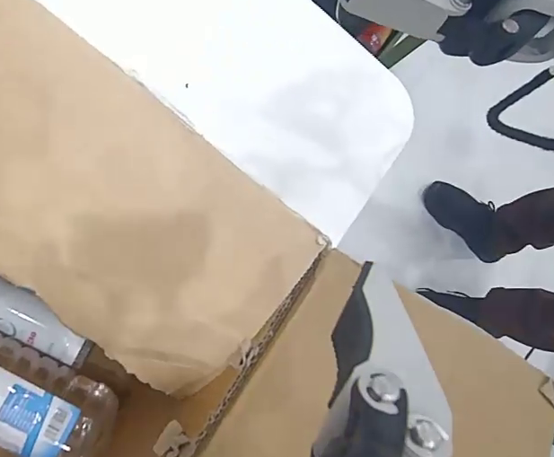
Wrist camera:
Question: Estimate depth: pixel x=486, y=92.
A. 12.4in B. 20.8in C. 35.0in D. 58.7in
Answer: D

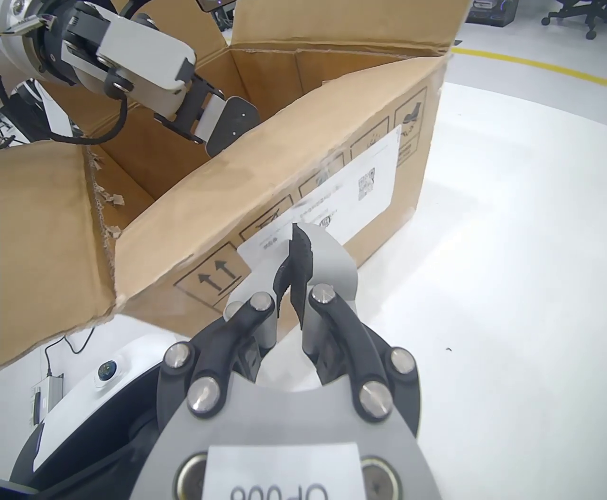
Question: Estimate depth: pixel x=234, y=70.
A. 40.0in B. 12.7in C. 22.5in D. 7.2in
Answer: B

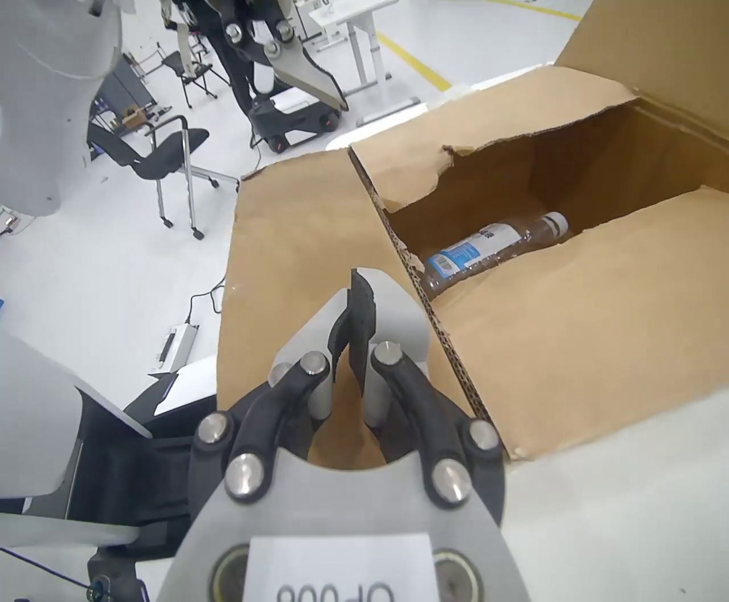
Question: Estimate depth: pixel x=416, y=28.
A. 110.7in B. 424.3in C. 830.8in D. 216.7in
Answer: A

